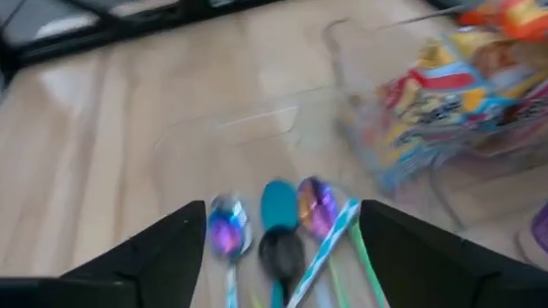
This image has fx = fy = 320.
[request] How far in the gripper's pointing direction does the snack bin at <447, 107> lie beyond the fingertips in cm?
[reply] For the fingertips to be even with the snack bin at <447, 107>, the arm must advance 16.9 cm.
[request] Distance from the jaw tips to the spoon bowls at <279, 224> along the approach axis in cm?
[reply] Projected onto the approach axis, the distance from the fingertips to the spoon bowls at <279, 224> comes to 15.7 cm.
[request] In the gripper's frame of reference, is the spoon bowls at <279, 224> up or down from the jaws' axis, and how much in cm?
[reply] On the wrist cam picture, the spoon bowls at <279, 224> are away from where the fingers aim, vertically, by 10.5 cm down.
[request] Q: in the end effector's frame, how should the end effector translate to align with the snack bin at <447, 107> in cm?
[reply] The horizontal and vertical correction to target the snack bin at <447, 107> is 15.4 cm right and 0.2 cm up.
